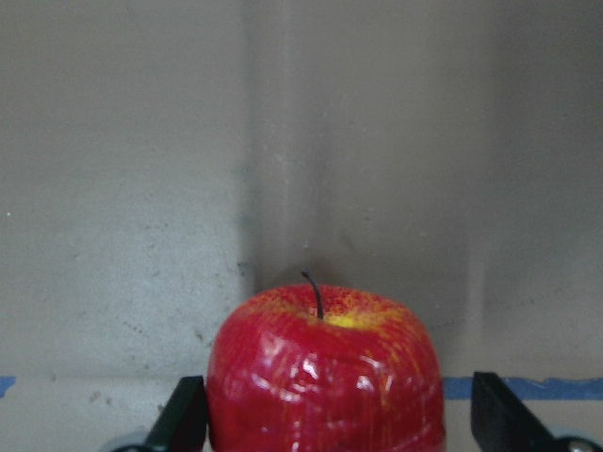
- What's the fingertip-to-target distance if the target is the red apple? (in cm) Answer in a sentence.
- The red apple is 4.2 centimetres away.
